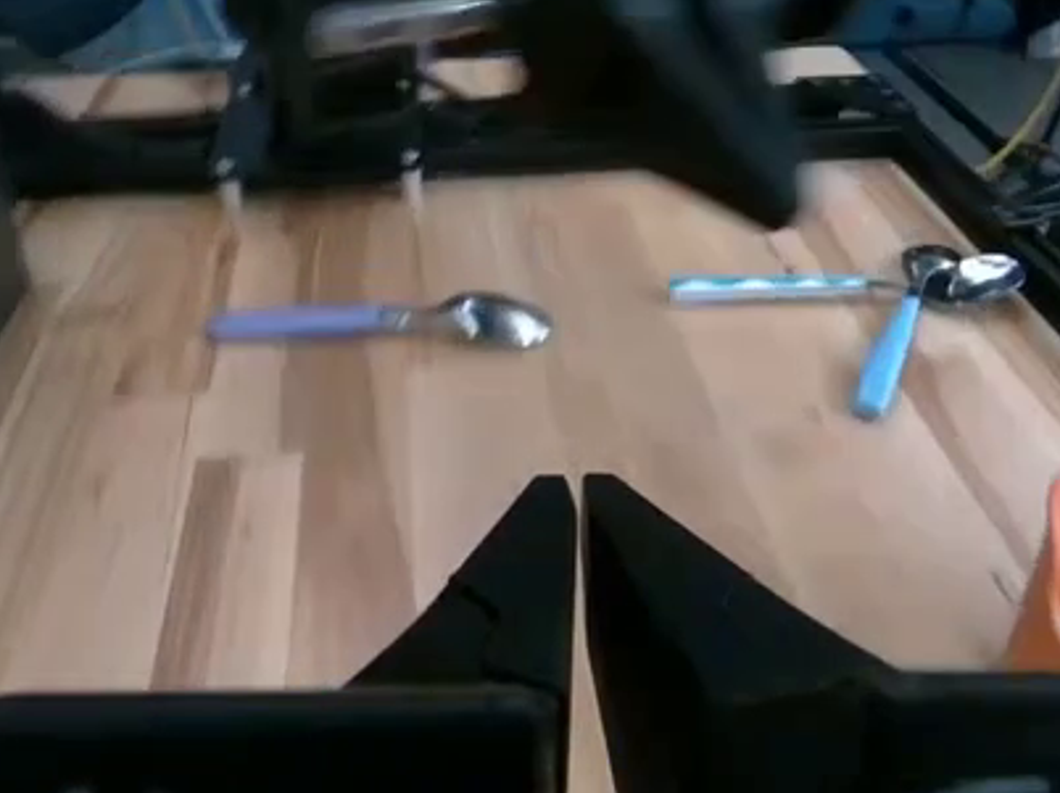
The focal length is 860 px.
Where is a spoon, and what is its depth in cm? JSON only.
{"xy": [483, 320], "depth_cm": 41.1}
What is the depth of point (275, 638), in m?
0.292
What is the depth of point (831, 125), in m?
0.548
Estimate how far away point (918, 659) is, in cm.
28.6
